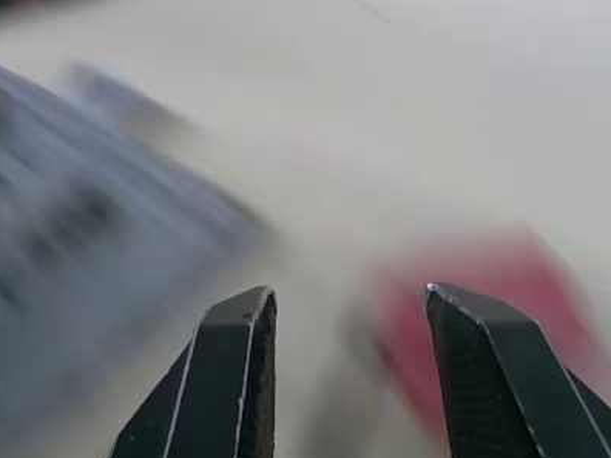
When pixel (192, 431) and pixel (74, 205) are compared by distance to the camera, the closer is pixel (192, 431).
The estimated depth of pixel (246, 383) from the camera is 2.6 inches.
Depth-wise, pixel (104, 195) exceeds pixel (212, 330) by 6.1 inches.
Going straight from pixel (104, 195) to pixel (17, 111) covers 3.2 inches.
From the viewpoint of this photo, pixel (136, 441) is 2.4 inches away.
